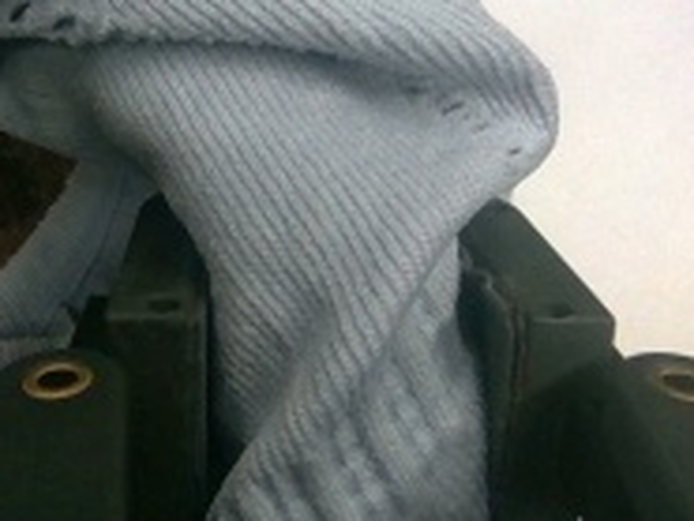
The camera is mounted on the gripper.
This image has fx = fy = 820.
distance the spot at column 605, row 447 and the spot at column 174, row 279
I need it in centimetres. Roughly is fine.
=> 4 cm
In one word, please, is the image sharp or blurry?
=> Blurry
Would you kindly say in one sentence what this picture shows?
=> It shows a close-up of a ribbed, light blue-grey knit cloth between the dark jaws of a gripper.
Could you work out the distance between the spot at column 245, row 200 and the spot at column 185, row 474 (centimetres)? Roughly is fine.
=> 3 cm
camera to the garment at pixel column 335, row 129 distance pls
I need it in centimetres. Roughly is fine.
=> 9 cm
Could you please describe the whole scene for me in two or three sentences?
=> A light blue-grey ribbed knit fabric hangs in folds between two dark gripper jaws, with a few small holes visible in the knit. The jaws and the dark parts with brass-coloured rings sit along the lower edge of the view. The background at the right is a plain pale surface, and a small dark brown patch shows at the left.
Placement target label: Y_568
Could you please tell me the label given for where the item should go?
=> Y_568
